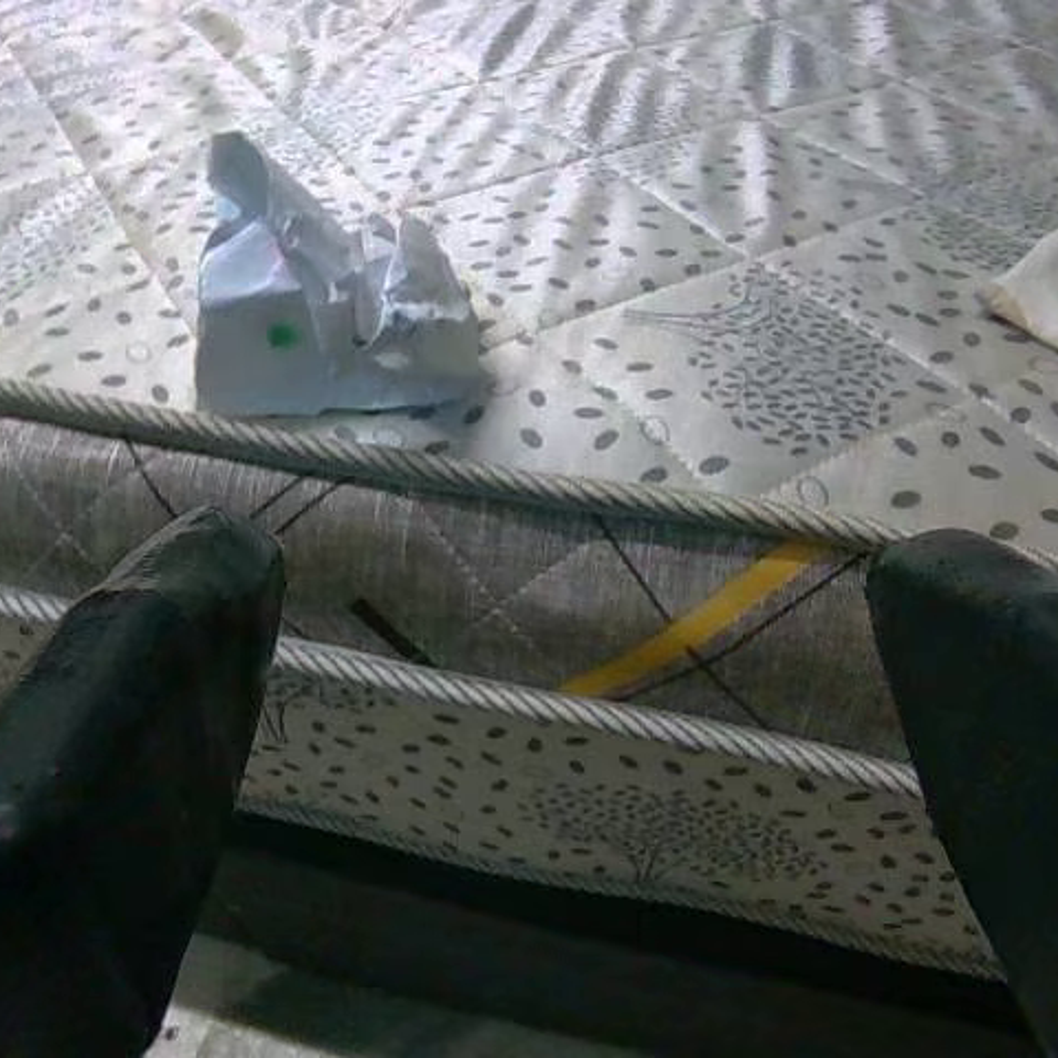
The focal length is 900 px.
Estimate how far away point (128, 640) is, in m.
0.067
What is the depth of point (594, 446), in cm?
27.2
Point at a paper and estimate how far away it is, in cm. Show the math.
Position in the image: (325, 318)
Edge pixels: (201, 274), (452, 274)
Apparent size = 452 - 201 = 251 px
Real size ≈ 7.2 cm
Depth = focal length · real size / apparent size = 900 · 7.2 / 251 = 25.8 cm
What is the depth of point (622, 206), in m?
0.373
